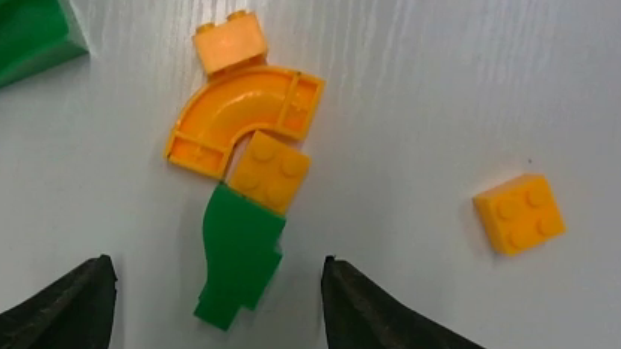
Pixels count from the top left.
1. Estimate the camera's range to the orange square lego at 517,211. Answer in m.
Roughly 0.146m.
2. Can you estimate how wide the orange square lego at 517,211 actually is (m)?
Roughly 0.018m.
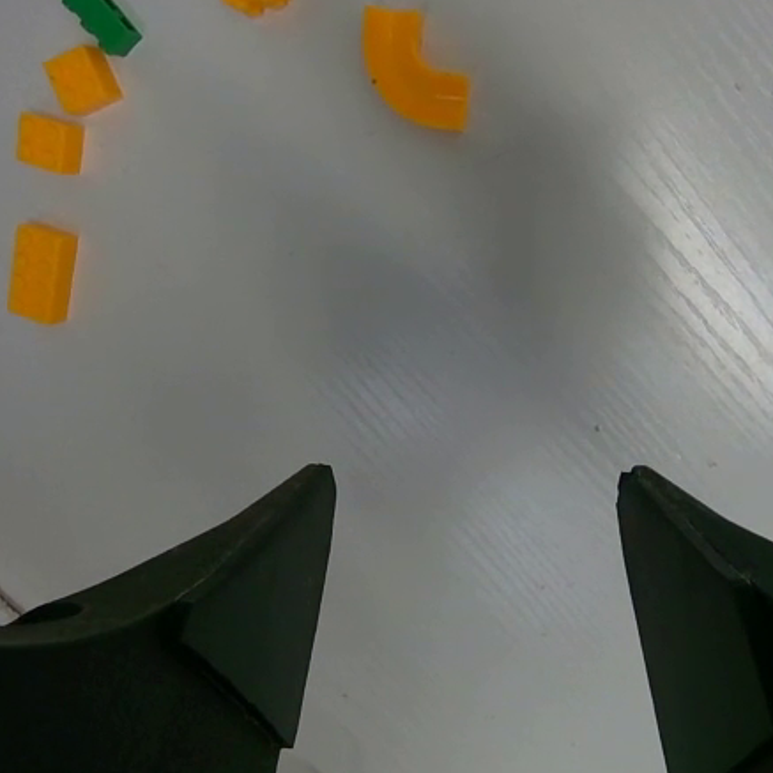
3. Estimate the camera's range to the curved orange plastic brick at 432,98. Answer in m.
Roughly 0.207m.
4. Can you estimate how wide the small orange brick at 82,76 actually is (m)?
Roughly 0.019m.
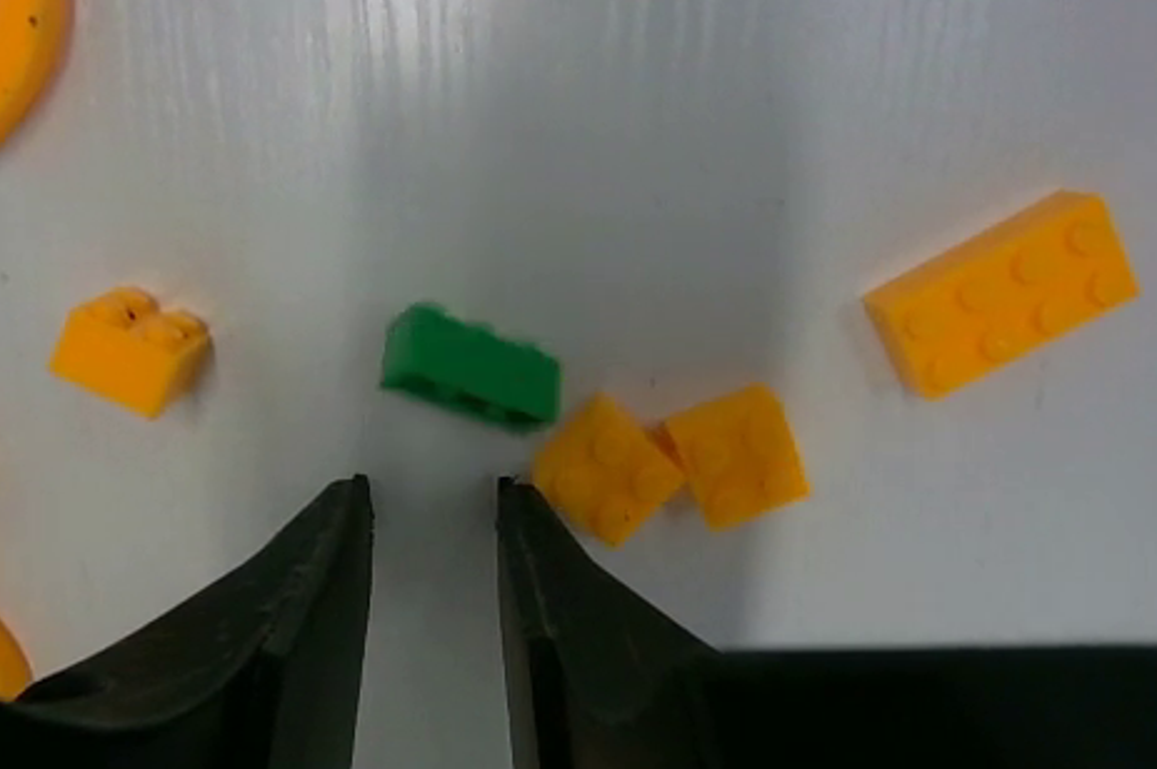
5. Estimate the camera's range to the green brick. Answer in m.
Roughly 0.139m.
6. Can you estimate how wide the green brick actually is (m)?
Roughly 0.013m.
